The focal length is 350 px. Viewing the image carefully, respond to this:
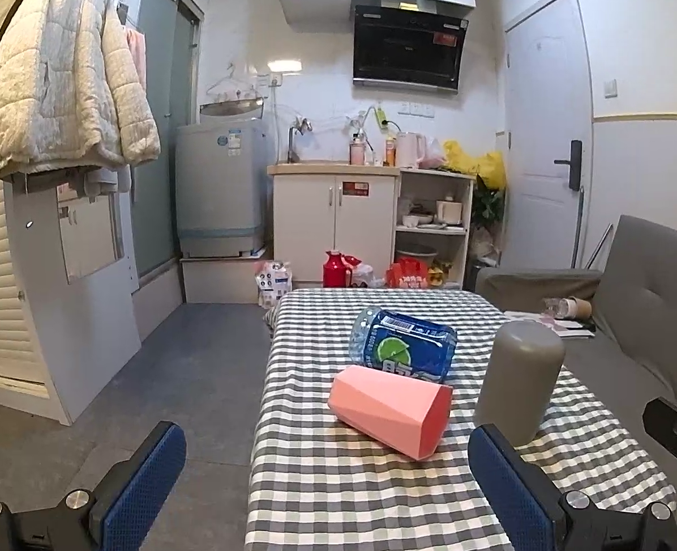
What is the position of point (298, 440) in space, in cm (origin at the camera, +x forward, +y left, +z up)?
(27.8, 3.5, -14.3)

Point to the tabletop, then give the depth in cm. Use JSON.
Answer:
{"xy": [384, 529], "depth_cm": 19.0}

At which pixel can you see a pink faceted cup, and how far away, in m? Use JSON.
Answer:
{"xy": [390, 418], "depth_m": 0.251}

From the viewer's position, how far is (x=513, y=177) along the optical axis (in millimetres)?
2092

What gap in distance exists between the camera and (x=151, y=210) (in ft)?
5.439

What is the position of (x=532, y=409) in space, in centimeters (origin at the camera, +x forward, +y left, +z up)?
(25.9, -17.6, -11.2)

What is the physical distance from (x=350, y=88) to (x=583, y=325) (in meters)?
2.026

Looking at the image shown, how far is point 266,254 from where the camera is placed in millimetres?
2091

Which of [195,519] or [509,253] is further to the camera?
[509,253]

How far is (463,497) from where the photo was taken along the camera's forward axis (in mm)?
215

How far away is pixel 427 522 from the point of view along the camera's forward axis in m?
0.194

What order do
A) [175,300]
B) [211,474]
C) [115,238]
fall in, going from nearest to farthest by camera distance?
[211,474] → [115,238] → [175,300]

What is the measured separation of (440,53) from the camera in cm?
196.5

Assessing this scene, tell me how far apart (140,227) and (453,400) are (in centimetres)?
170.0

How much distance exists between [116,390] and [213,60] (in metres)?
2.265

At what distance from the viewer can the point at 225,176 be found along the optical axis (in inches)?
72.82

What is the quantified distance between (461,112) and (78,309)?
8.356 ft

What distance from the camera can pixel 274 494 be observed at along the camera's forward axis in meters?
0.218

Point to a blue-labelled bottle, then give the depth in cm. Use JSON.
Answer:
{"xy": [404, 348], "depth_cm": 35.5}

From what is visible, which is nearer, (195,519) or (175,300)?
(195,519)
